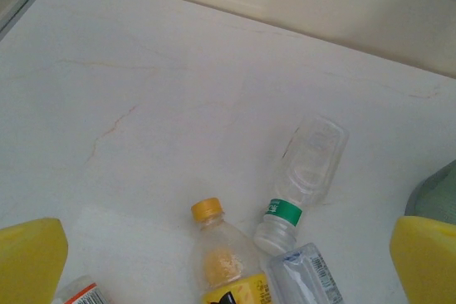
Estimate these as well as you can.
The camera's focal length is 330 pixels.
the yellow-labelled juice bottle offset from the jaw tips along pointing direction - 12.3 cm
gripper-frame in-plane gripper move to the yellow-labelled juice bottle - 0.5 cm to the right, 18.1 cm down
